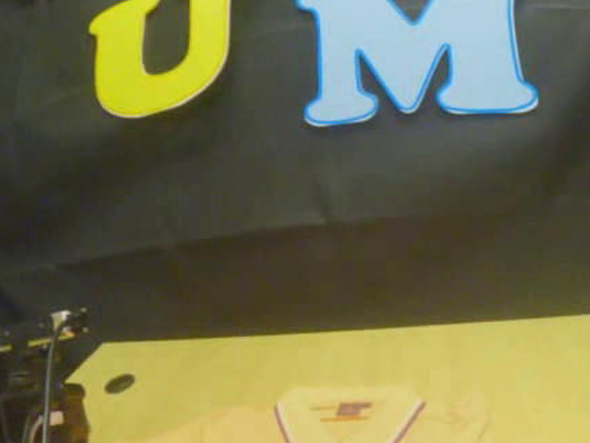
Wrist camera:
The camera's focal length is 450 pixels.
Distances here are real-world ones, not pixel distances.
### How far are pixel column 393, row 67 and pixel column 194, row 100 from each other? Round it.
I get 32cm.

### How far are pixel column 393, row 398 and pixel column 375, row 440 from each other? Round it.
I get 8cm.

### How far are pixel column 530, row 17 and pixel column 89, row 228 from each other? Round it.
I get 84cm.

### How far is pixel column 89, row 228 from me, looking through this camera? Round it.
78cm.

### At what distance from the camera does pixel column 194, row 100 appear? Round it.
Roughly 69cm from the viewpoint.

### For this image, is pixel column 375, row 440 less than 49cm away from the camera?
Yes

